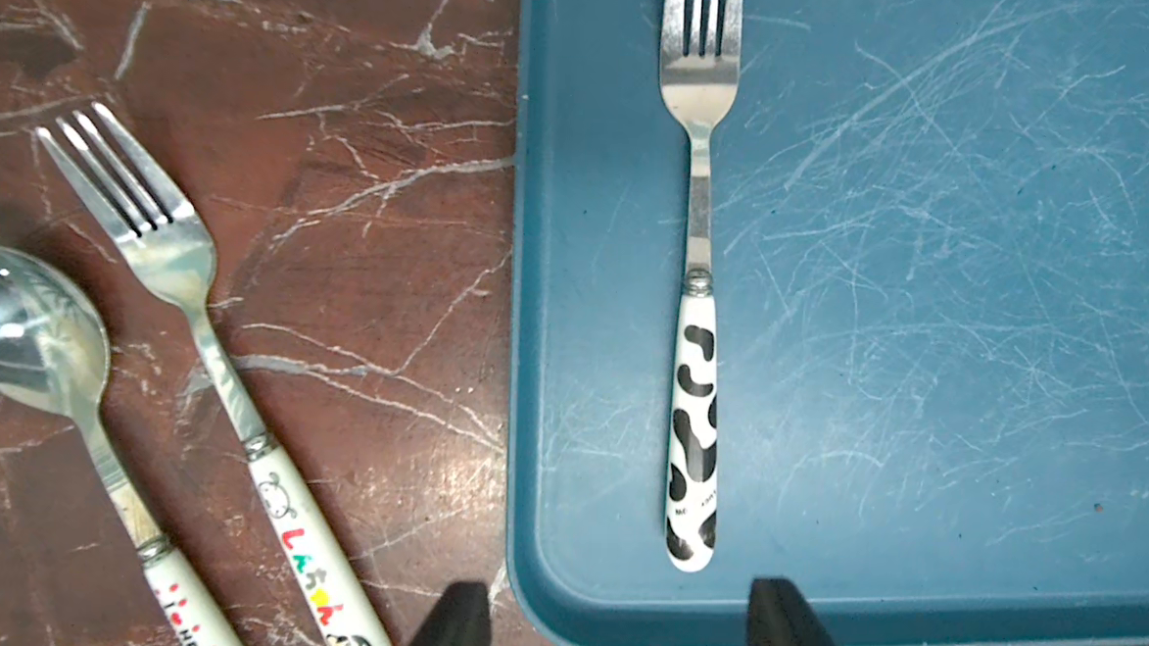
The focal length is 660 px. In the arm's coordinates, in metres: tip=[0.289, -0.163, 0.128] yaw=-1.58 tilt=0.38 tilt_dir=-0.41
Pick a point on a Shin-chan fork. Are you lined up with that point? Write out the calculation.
Shin-chan fork: pixel (157, 237)
Going straight down, the gripper lands at: (563, 364)
Gap right in the picture ≈ -0.113 m
Gap up in the picture ≈ 0.039 m
Picture right, in the arm's axes = (cos(yaw), sin(yaw)) = (cos(-1.58), sin(-1.58)) = (-0.009, -1.000)
Picture up, in the arm's axes = (-sin(yaw), cos(yaw)) = (1.000, -0.009)
Move = gap right × picture right + gap up × picture up = -0.113 × (-0.009, -1.000) + 0.039 × (1.000, -0.009) = (0.040, 0.113) m
Goal = tip + move = (0.289, -0.163) + (0.040, 0.113) = (0.329, -0.050) m
Length of the move = √(0.040² + 0.113²) = 0.120 m
Lined up (within 0.02 m)? 0.120 ≥ 0.02, so no
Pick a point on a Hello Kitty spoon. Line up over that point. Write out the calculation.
Hello Kitty spoon: pixel (13, 328)
Going straight down, the gripper lands at: (563, 364)
Gap right in the picture ≈ -0.143 m
Gap up in the picture ≈ 0.019 m
Picture right, in the arm's axes = (cos(yaw), sin(yaw)) = (cos(-1.58), sin(-1.58)) = (-0.009, -1.000)
Picture up, in the arm's axes = (-sin(yaw), cos(yaw)) = (1.000, -0.009)
Move = gap right × picture right + gap up × picture up = -0.143 × (-0.009, -1.000) + 0.019 × (1.000, -0.009) = (0.020, 0.143) m
Goal = tip + move = (0.289, -0.163) + (0.020, 0.143) = (0.309, -0.020) m
Length of the move = √(0.020² + 0.143²) = 0.144 m
Lined up already (within 0.02 m)? 0.144 ≥ 0.02, so no
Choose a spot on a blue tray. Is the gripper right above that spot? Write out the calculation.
Blue tray: pixel (1101, 158)
Going straight down, the gripper lands at: (563, 364)
Gap right in the picture ≈ 0.172 m
Gap up in the picture ≈ 0.059 m
Picture right, in the arm's axes = (cos(yaw), sin(yaw)) = (cos(-1.58), sin(-1.58)) = (-0.009, -1.000)
Picture up, in the arm's axes = (-sin(yaw), cos(yaw)) = (1.000, -0.009)
Move = gap right × picture right + gap up × picture up = 0.172 × (-0.009, -1.000) + 0.059 × (1.000, -0.009) = (0.057, -0.173) m
Goal = tip + move = (0.289, -0.163) + (0.057, -0.173) = (0.346, -0.336) m
Length of the move = √(0.057² + (-0.173)²) = 0.182 m
Lined up (within 0.02 m)? 0.182 ≥ 0.02, so no
